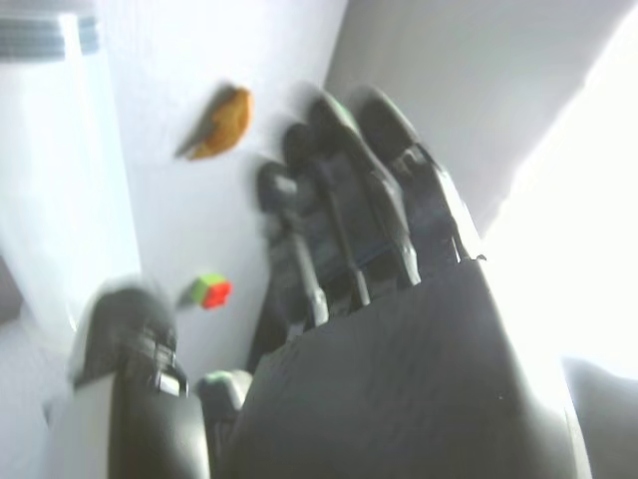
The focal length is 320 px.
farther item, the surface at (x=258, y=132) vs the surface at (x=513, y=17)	the surface at (x=513, y=17)
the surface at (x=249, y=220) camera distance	43.0 cm
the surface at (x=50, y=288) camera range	18.9 cm
